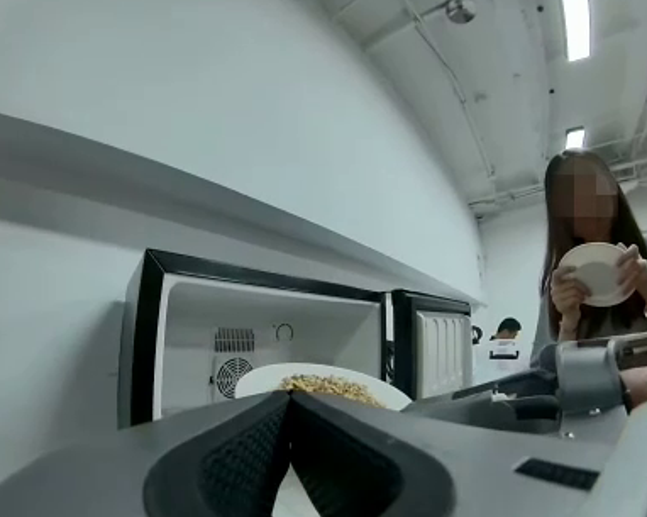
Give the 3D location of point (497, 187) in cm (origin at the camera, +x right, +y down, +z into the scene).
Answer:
(268.1, -109.1, 360.0)

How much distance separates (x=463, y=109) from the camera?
2.141 metres

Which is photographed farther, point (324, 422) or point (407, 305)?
point (407, 305)

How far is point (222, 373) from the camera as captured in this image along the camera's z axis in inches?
16.88

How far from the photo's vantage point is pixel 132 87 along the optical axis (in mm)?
388

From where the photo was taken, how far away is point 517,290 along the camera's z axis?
367.4cm

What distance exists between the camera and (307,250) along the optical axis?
3.034 feet

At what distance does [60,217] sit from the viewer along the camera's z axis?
1.180 ft

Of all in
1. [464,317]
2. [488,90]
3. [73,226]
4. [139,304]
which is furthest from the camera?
[488,90]

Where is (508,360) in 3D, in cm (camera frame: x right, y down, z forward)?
(103.6, 53.8, 122.7)

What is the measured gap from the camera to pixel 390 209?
1237 millimetres

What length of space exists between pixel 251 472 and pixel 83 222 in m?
0.601

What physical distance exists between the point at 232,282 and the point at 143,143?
375mm

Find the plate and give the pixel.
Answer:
(322, 387)

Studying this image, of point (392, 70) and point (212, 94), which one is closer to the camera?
point (212, 94)

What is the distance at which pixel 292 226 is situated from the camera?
784 mm

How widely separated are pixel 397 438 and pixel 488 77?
2986 millimetres

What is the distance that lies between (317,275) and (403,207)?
716 mm
